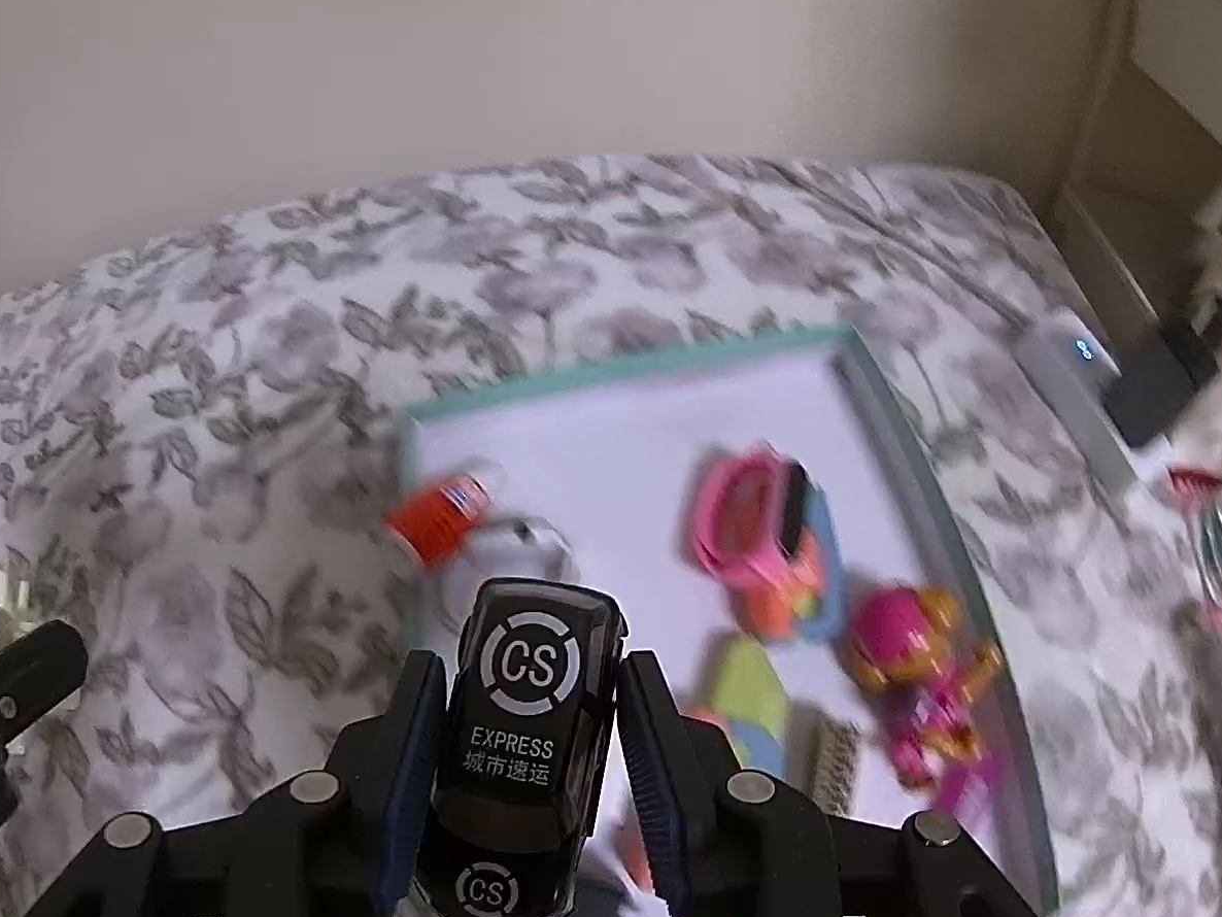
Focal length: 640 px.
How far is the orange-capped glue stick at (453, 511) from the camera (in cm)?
25.8
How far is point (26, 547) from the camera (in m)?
0.332
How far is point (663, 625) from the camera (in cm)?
24.8
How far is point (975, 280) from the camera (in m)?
0.308
